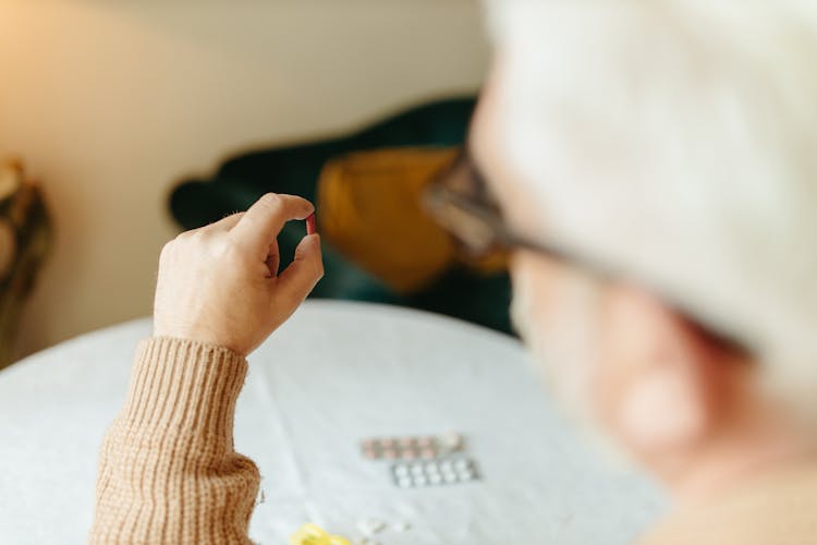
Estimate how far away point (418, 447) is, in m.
1.302
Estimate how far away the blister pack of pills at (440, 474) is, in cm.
124.2
